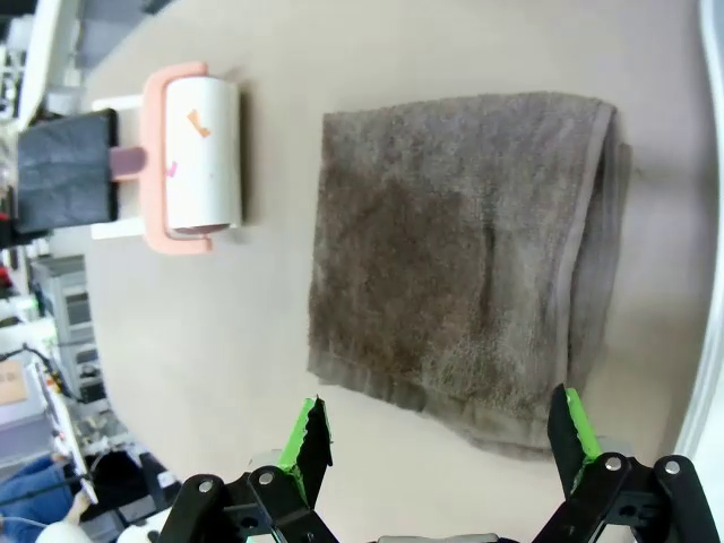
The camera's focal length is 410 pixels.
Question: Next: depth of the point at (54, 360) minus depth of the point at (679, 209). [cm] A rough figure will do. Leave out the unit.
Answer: 142

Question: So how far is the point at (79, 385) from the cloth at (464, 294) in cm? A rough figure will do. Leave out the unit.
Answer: 202

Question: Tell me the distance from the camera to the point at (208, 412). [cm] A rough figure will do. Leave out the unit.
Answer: 38

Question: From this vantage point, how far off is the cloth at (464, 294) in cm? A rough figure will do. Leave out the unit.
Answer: 18

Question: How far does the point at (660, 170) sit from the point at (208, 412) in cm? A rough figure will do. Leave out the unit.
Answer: 40

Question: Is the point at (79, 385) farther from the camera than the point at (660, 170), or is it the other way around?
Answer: point at (79, 385)

